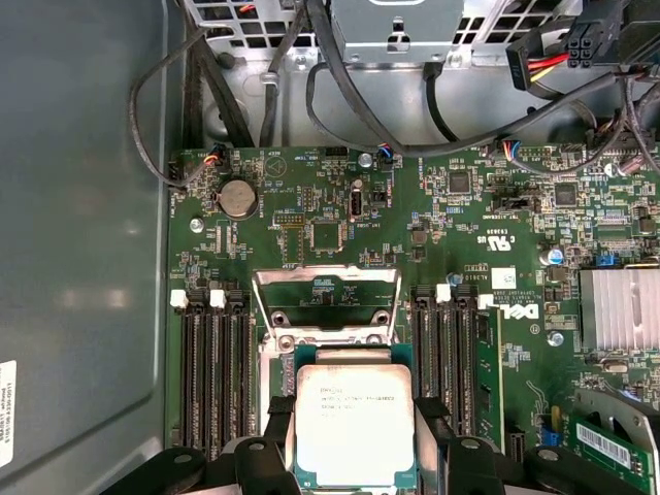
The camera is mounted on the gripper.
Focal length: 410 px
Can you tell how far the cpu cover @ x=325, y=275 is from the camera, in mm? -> 223
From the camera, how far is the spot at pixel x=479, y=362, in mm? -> 209
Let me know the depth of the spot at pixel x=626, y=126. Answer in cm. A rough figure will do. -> 22
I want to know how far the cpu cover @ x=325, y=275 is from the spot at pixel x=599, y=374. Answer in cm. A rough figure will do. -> 16
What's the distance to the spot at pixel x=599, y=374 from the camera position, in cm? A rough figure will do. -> 22
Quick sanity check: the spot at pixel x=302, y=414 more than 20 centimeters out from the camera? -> No.
